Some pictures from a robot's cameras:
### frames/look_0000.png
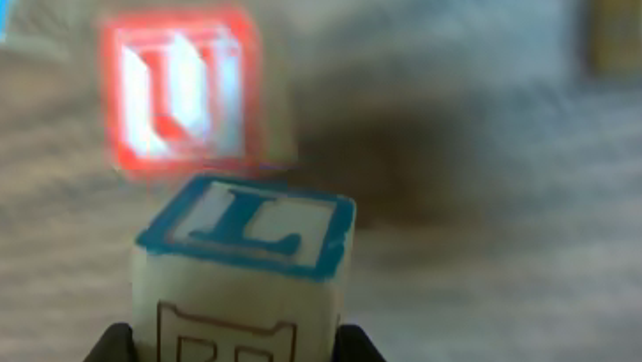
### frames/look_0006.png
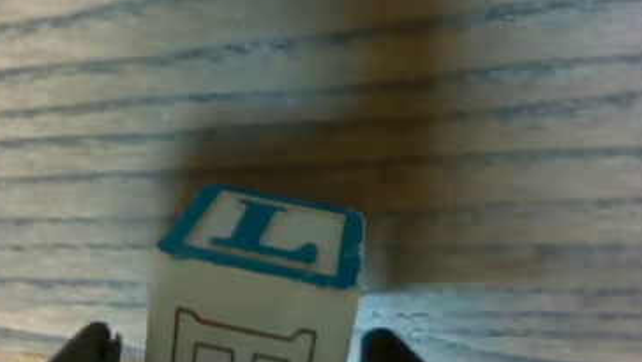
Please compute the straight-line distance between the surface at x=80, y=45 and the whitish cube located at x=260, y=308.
~6.0 centimetres
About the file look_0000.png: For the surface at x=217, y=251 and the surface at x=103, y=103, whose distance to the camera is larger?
the surface at x=103, y=103
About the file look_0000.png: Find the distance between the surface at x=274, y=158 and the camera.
~13.5 centimetres
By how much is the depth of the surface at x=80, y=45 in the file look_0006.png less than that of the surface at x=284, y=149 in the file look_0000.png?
3.3 centimetres
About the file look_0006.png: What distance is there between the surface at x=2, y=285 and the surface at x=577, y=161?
~11.7 centimetres
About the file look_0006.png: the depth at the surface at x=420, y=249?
~10.9 centimetres
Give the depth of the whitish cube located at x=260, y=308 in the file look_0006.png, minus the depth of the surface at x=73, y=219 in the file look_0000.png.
-6.5 centimetres
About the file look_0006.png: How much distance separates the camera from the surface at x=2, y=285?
~12.0 centimetres
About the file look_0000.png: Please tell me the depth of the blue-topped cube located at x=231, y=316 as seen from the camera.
~8.2 centimetres
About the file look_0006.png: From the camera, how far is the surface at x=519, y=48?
~9.6 centimetres
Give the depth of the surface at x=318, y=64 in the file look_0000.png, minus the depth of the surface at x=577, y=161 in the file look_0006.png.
3.0 centimetres
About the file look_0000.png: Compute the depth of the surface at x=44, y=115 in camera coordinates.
~14.3 centimetres
